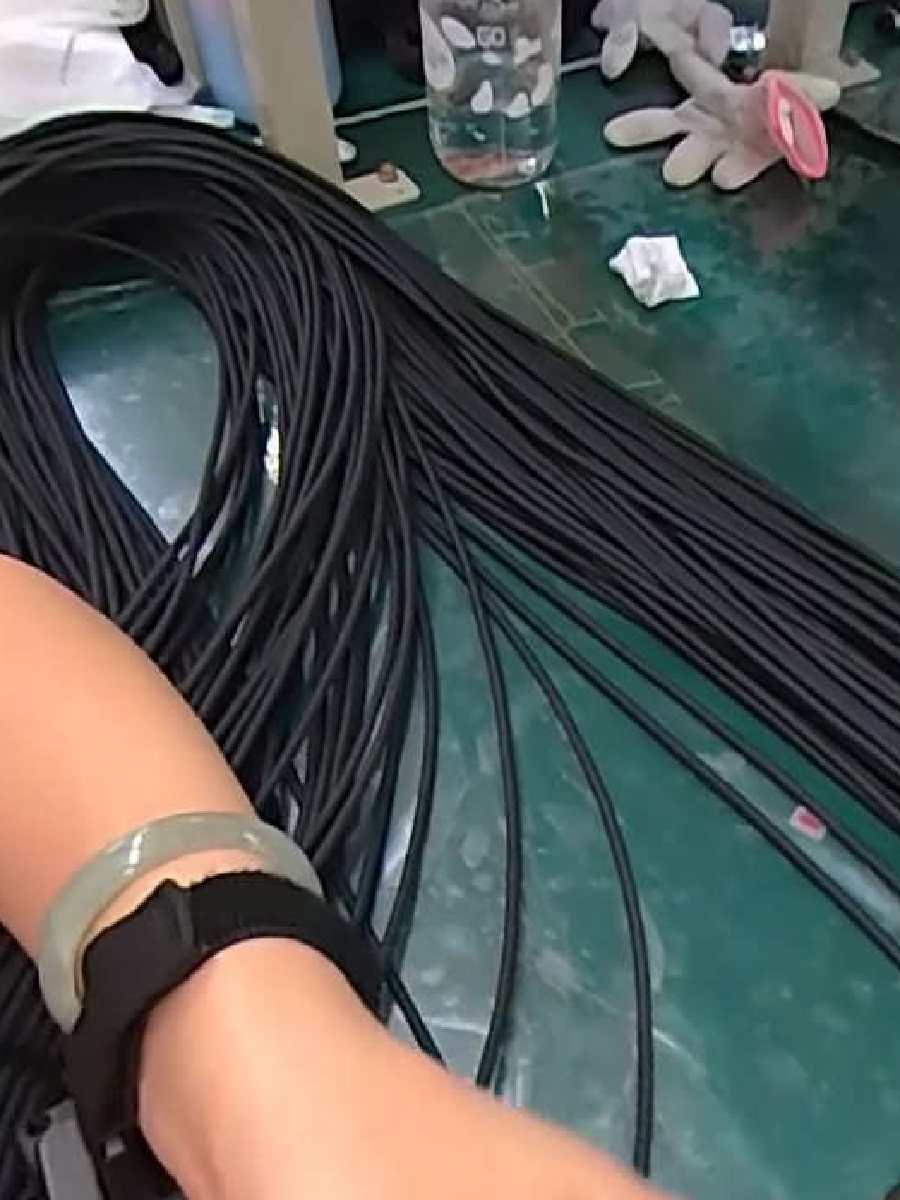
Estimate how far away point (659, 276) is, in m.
0.50
